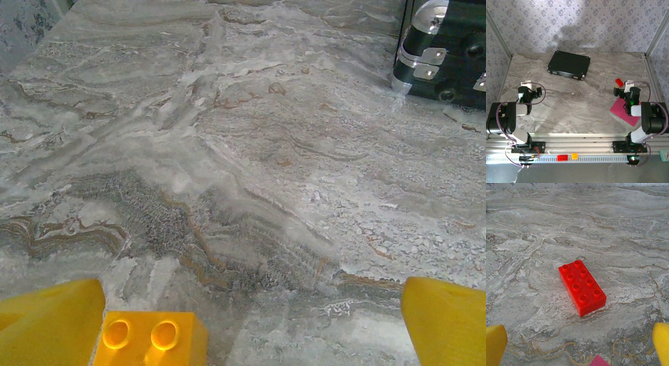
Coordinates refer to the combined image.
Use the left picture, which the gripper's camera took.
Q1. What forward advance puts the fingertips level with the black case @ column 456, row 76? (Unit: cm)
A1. Roughly 14.0 centimeters

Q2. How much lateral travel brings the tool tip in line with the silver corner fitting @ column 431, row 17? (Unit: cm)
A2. Right 11.0 centimeters

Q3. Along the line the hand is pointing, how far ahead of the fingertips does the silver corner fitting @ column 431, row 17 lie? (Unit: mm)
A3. Roughly 140 millimeters

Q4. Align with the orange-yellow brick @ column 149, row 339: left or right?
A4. Left

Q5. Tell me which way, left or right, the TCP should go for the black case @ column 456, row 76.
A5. Right

